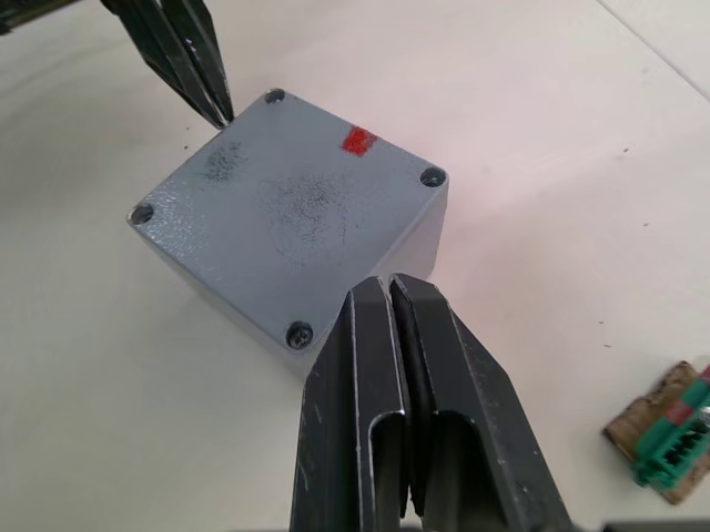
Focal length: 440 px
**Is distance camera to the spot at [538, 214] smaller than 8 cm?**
No

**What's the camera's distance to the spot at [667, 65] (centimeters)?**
About 24.0 cm

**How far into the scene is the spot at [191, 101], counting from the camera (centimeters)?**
About 15.7 cm

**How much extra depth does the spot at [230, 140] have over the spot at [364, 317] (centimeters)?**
About 7.9 cm

